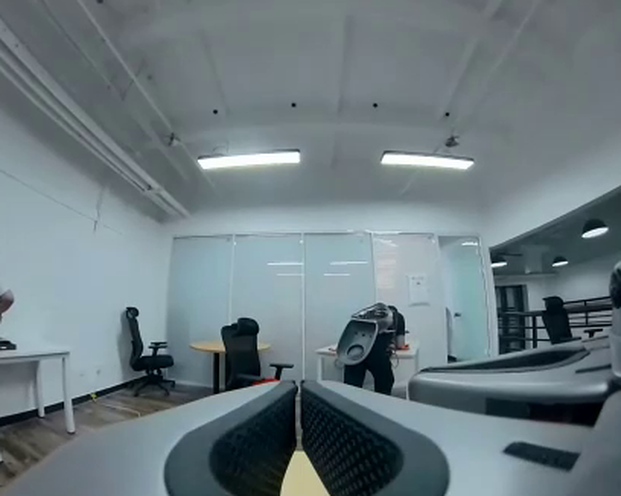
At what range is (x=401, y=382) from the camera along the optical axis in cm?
289.7

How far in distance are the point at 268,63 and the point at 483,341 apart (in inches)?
202.86

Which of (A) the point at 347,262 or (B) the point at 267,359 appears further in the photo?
(A) the point at 347,262

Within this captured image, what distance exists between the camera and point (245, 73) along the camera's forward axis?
234.8 centimetres

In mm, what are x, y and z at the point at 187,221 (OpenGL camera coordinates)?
(-2064, 484, -3608)

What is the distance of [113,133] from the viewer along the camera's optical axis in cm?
222.8

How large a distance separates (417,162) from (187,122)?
3.112 metres

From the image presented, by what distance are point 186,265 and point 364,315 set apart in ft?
9.360

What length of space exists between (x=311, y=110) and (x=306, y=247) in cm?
195.2

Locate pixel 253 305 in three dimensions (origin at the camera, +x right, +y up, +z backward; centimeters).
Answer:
(-83.3, -83.0, -321.7)

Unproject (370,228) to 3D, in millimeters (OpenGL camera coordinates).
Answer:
(959, 311, -3642)

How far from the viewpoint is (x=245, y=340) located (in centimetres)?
200.8

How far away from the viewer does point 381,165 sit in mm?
3992

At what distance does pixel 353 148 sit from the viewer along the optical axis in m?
3.546

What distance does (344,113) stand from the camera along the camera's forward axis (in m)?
2.914

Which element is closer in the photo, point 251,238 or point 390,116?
point 390,116

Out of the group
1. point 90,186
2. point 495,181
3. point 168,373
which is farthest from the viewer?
point 495,181

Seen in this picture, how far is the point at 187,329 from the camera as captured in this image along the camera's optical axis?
3084 mm

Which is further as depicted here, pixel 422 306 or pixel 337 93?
pixel 422 306

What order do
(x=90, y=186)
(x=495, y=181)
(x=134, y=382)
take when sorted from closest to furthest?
(x=90, y=186) < (x=134, y=382) < (x=495, y=181)

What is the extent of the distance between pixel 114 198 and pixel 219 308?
213.7cm

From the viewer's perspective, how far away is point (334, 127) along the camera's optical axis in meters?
2.891

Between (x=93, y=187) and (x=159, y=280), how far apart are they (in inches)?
67.81
